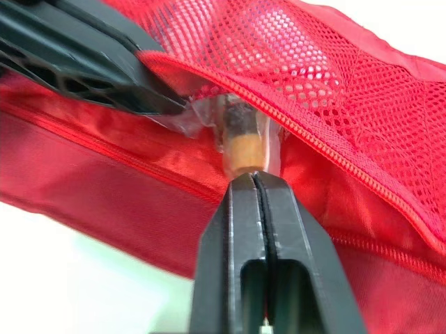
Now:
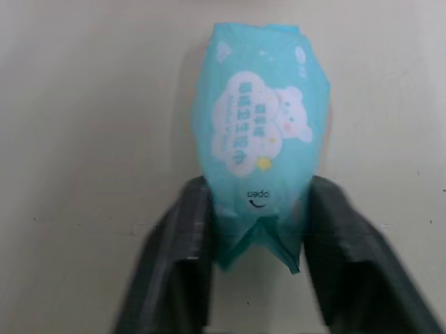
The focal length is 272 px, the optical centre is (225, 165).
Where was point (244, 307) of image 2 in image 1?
out of view
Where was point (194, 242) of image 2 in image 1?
on the gripper
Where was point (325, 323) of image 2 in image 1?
on the gripper
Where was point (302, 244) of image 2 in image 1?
on the gripper
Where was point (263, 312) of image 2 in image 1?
out of view
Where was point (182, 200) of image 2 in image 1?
on the gripper
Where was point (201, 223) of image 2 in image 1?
on the gripper
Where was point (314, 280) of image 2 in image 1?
on the gripper
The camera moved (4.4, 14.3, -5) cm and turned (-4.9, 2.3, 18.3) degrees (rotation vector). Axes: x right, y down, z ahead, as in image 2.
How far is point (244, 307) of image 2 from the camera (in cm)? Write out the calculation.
Match in image 1: out of view, so can't triangulate
Depth ≈ 8.0 cm
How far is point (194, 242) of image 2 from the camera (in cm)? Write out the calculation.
Match in image 1: it moves with the camera, so can't triangulate
Depth ≈ 6.3 cm
